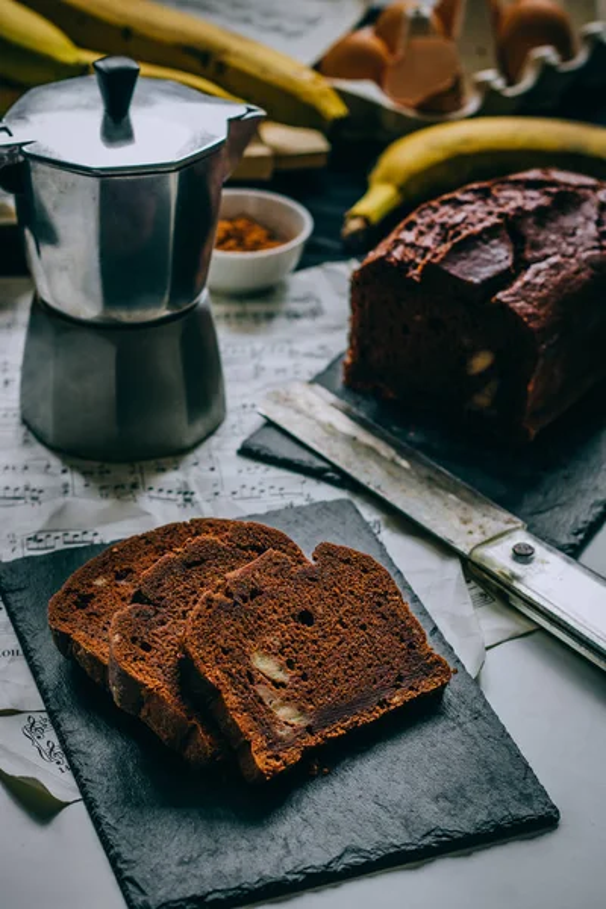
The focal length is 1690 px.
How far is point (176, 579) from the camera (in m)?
0.704
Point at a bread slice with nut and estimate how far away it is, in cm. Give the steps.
Position in the image: (306, 655)
Opposite edges: (197, 685), (418, 624)
Apparent size = √((418 - 197)² + (685 - 624)²) = 229 px
Actual size ≈ 9.3 cm
Distance from the camera = focal length × actual size / apparent size = 1690 × 9.3 / 229 = 68.6 cm
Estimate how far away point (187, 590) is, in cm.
70.3
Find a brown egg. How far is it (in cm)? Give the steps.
Position in the image: (426, 74)
Opposite edges: (388, 94), (458, 58)
Apparent size = √((458 - 388)² + (94 - 58)²) = 79 px
Actual size ≈ 4.8 cm
Distance from the camera = focal length × actual size / apparent size = 1690 × 4.8 / 79 = 102.7 cm
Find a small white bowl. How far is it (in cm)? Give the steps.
Position in the image: (261, 259)
Opposite edges: (229, 293), (287, 197)
Apparent size = √((287 - 229)² + (293 - 197)²) = 112 px
Actual size ≈ 6.0 cm
Distance from the camera = focal length × actual size / apparent size = 1690 × 6.0 / 112 = 90.5 cm
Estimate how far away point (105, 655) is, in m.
0.684
